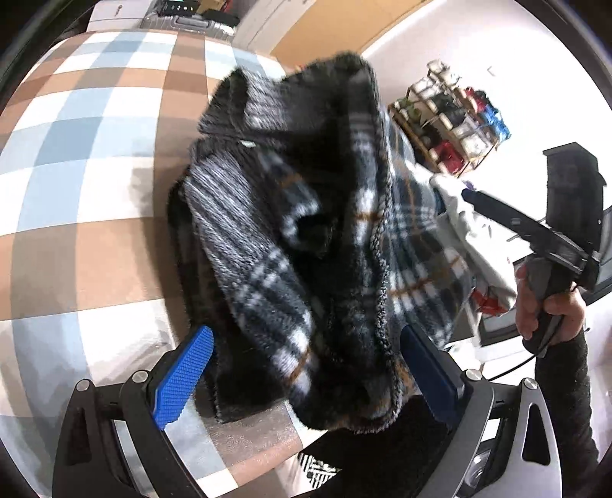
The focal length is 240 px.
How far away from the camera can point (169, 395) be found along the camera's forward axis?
0.202 ft

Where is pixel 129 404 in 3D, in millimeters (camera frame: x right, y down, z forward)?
(-55, 45, 48)

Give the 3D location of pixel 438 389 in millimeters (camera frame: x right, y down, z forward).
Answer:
(50, 48, 68)

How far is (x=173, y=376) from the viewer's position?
0.222 feet

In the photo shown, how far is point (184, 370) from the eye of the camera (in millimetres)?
78

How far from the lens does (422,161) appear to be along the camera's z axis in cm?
125.3

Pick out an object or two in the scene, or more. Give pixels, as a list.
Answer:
- checked bedspread (77, 153)
- shelf rack (451, 118)
- dark plaid fleece (306, 229)

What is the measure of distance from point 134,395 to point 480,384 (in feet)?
0.386

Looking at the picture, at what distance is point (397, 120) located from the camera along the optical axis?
1.261m

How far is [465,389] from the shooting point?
60 mm

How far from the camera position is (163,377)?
0.211 feet

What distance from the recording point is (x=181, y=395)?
0.232 ft
